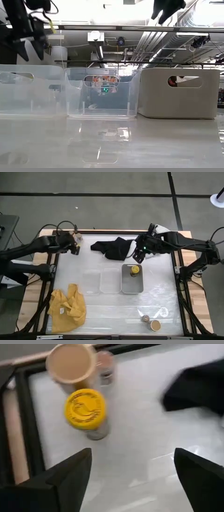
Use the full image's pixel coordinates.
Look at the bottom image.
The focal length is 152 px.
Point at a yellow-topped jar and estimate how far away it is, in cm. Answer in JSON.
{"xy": [85, 409], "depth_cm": 17.1}
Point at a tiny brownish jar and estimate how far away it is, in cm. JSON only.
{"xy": [105, 365], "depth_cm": 25.4}
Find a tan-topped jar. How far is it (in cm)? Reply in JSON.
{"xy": [71, 362], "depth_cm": 18.4}
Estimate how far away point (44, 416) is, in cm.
29.1
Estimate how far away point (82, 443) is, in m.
0.281
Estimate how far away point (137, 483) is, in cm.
26.8
